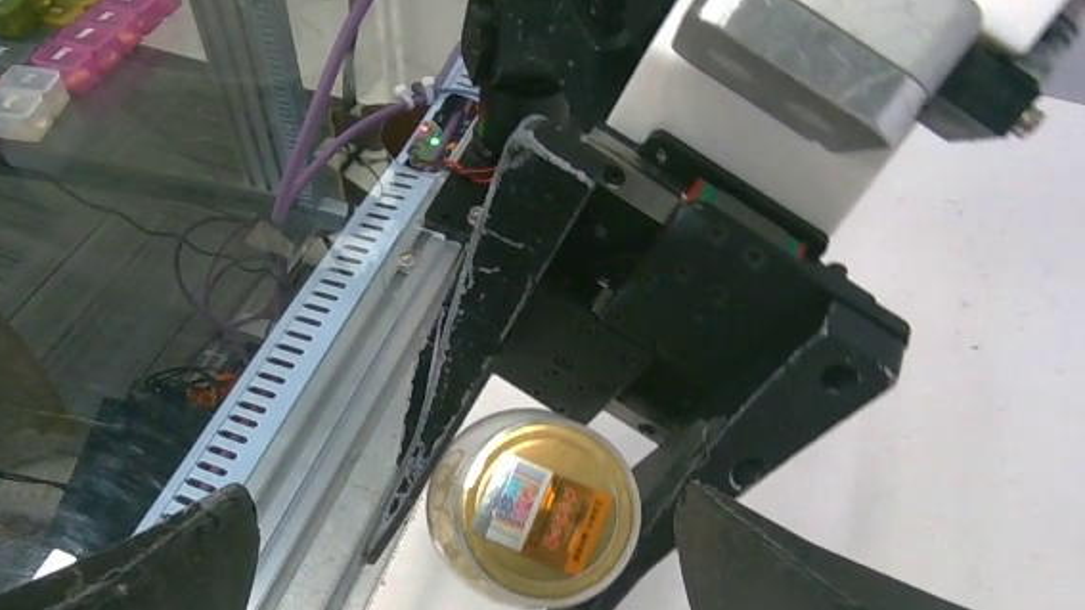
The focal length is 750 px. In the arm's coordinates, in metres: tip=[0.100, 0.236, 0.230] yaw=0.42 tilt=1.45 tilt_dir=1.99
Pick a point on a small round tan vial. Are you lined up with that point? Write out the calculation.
Small round tan vial: pixel (534, 507)
Spot straight below the gripper: (468, 519)
Offset right in the image ≈ 0.014 m
Offset up in the image ≈ 0.001 m
Image right, in the arm's axes = (cos(yaw), sin(yaw)) = (cos(0.42), sin(0.42)) = (0.913, 0.408)
Image up, in the arm's axes = (-sin(yaw), cos(yaw)) = (-0.408, 0.913)
Move = offset right × image right + offset up × image up = 0.014 × (0.913, 0.408) + 0.001 × (-0.408, 0.913) = (0.012, 0.007) m
New position = tip + move = (0.100, 0.236) + (0.012, 0.007) = (0.112, 0.243) m
Distance to move = √(0.012² + 0.007²) = 0.014 m
Lined up (within 0.02 m)? 0.014 < 0.02, so yes
